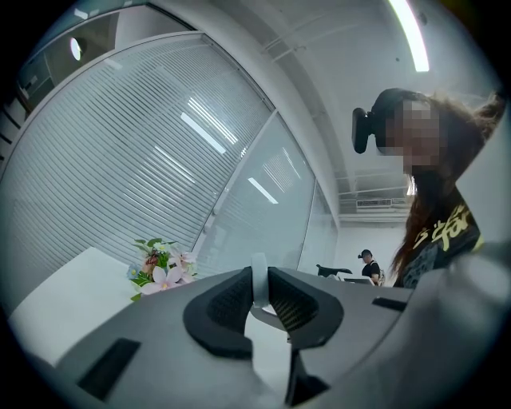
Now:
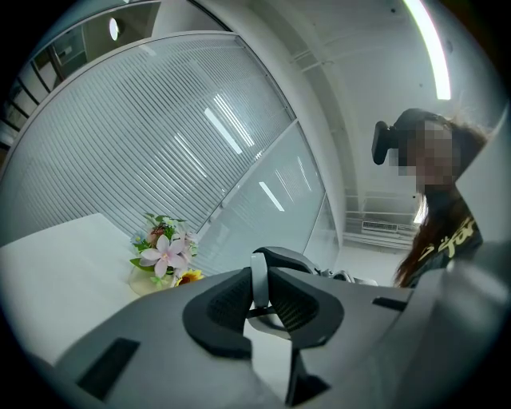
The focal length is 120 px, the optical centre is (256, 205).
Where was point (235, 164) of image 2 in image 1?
[222, 164]
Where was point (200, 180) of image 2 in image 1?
[189, 187]
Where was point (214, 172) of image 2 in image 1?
[202, 176]
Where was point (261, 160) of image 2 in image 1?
[247, 157]
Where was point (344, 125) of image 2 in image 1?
[325, 108]
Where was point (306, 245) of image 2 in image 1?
[305, 234]
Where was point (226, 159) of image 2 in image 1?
[211, 160]
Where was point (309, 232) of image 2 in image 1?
[305, 220]
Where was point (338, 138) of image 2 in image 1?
[320, 123]
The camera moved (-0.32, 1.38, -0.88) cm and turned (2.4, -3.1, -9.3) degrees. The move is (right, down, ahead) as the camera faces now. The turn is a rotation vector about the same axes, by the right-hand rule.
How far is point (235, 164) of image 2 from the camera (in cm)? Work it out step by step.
In image 1: (222, 164)
Lens distortion: small
With the camera's turn undone = (222, 164) rotated by (-2.4, 3.1, 9.3) degrees = (236, 166)
Disparity in y = 166 - 164 = 2 px, too small to triangulate
Depth ≈ 70.2 cm
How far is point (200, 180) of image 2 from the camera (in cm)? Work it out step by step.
In image 1: (189, 187)
Lens distortion: too large to triangulate
Depth ≈ 57.5 cm
